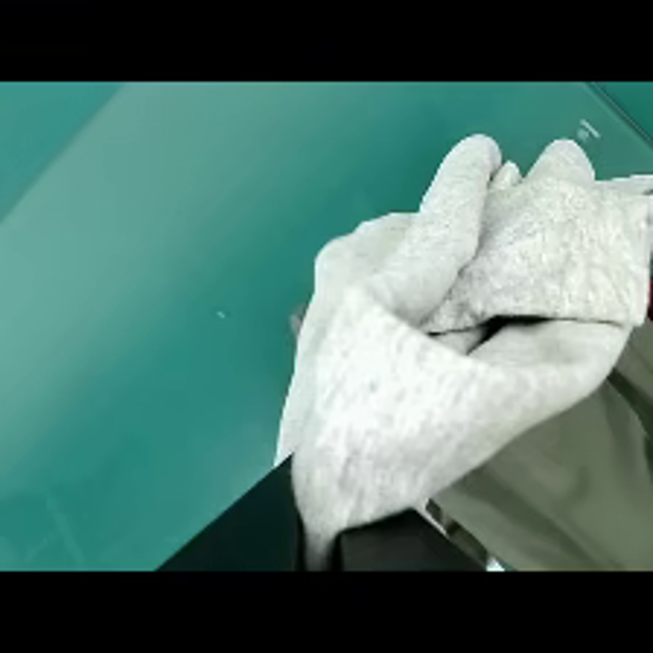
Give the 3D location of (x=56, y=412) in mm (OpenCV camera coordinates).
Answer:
(-235, 51, 692)

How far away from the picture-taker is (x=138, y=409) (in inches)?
25.76

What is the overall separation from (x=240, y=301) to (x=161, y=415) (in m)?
0.135

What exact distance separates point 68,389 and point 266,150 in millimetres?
312

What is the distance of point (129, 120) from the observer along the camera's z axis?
25.95 inches

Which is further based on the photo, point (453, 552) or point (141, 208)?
point (141, 208)

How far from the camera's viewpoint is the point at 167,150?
0.651m

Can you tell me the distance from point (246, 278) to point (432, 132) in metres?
0.204

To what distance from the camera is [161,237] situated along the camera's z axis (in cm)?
65.3

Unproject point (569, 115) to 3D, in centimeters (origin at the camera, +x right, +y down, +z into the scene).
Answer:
(22.1, -19.2, 52.1)

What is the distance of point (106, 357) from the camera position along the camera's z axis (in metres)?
0.672

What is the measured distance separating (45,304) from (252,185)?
259mm

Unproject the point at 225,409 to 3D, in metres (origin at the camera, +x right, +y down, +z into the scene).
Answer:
(-0.054, 0.043, 0.618)

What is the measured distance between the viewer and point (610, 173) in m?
0.507

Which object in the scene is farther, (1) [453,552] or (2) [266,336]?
(2) [266,336]

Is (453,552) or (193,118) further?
(193,118)

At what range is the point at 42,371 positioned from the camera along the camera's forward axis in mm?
702

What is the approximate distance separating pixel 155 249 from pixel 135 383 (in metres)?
0.133

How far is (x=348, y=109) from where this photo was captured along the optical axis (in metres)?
0.587

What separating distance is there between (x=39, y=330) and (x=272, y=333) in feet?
0.876

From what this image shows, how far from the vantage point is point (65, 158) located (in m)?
0.681
